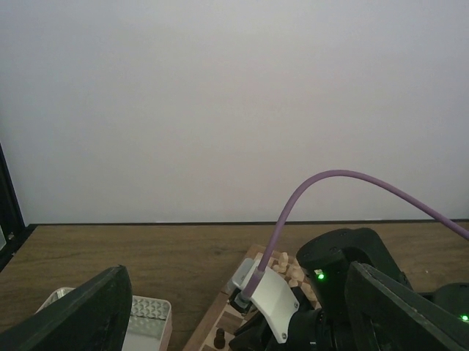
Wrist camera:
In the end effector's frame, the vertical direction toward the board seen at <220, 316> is down.
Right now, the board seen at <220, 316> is 14.6 in from the gripper tips.
